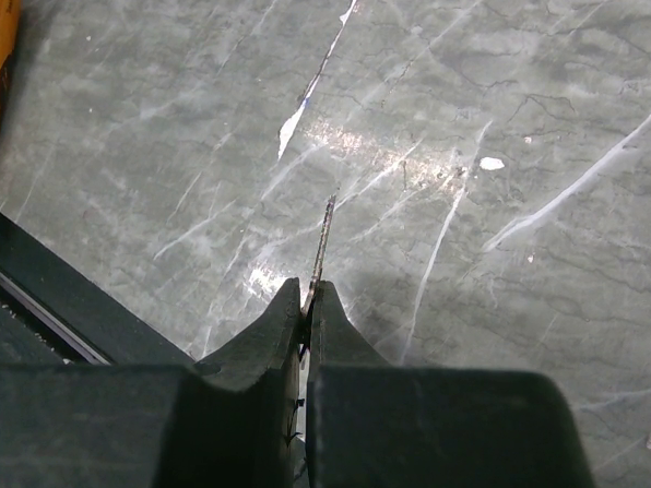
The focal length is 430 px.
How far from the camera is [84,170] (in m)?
0.236

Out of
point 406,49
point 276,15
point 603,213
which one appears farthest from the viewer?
point 276,15

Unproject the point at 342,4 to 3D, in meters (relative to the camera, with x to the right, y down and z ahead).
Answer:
(0.008, -0.107, 0.189)

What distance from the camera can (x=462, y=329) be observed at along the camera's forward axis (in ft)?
0.526

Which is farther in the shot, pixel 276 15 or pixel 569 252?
pixel 276 15

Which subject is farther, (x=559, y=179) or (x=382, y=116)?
(x=382, y=116)

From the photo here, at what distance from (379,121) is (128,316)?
0.513 feet

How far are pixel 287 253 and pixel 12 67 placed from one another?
22.9 cm

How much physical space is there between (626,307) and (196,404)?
0.154m

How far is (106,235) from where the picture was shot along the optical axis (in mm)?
227

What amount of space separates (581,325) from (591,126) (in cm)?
7.0

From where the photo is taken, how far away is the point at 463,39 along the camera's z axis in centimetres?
16.9

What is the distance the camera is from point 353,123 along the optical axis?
0.182m

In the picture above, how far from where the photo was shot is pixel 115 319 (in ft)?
0.727

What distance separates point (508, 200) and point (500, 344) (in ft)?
0.173

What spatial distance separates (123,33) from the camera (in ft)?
0.770

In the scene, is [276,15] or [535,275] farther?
[276,15]

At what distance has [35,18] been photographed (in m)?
0.263

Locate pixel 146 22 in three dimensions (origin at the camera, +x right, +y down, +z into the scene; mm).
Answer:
(-97, -121, 229)

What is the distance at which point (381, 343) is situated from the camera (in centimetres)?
17.0

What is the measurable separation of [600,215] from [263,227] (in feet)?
0.431

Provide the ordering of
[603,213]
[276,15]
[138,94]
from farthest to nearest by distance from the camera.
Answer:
[138,94]
[276,15]
[603,213]

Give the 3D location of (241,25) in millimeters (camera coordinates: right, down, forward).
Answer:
(-41, -107, 207)
